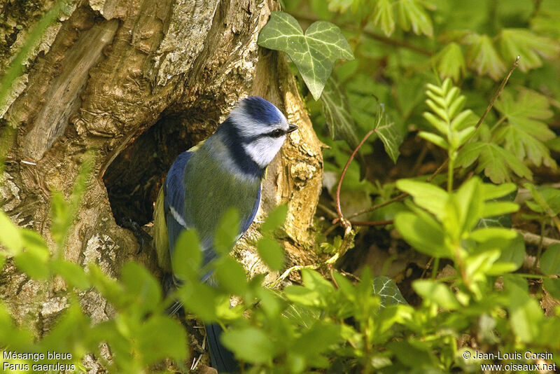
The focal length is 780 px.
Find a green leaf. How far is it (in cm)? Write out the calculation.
Location: (306, 47)
Edge pixels: (267, 23), (353, 59)
Size in pixels = √((353 - 267)² + (59 - 23)²) = 93 px
Physical size ≈ 3.5 cm
Distance from the camera = focal length · physical size / size in pixels = 780 · 3.5 / 93 = 29.4 cm
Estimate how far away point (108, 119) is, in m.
0.258
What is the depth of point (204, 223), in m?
0.280
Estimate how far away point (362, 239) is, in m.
0.341
